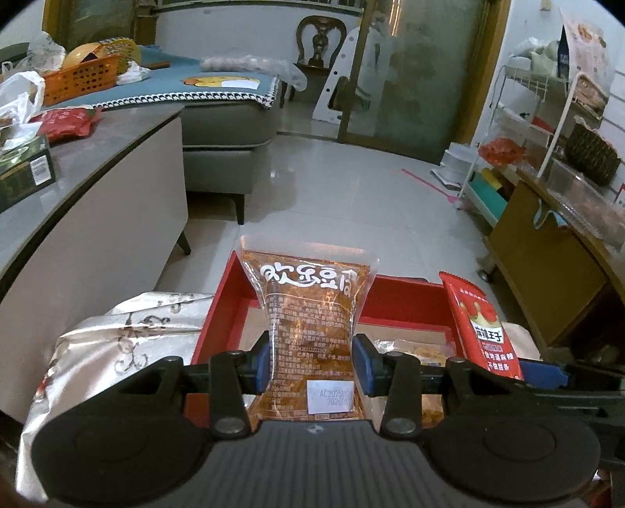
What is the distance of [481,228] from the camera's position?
3.730 ft

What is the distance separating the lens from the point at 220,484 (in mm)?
40

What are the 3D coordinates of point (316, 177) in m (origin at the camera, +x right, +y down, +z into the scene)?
(0.005, -0.396, 1.192)

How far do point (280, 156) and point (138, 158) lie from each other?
39.90 inches

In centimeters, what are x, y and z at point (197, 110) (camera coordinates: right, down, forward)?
(-27.2, -37.3, 56.1)

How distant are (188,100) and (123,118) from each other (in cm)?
19.2

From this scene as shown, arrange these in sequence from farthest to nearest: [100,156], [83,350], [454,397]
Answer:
[100,156] → [83,350] → [454,397]

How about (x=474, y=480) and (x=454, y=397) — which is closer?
(x=474, y=480)

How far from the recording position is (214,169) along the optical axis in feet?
2.262

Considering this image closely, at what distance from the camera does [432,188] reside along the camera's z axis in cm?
133.4

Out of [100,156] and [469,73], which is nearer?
[100,156]

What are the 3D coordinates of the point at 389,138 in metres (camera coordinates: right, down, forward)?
(0.457, -0.815, 1.619)

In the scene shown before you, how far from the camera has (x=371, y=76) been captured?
139.8 centimetres

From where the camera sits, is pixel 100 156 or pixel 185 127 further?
pixel 185 127

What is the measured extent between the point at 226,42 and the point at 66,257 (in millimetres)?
2865

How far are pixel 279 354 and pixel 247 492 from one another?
89 mm

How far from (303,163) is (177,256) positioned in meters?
0.794

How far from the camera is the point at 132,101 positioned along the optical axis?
20.32 inches

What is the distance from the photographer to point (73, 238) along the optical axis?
24.3 centimetres

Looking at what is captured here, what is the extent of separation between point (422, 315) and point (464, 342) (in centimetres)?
17.3

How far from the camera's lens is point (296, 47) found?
2.093 m

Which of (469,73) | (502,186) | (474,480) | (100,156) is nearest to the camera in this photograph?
(474,480)

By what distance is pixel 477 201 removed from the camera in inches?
40.65
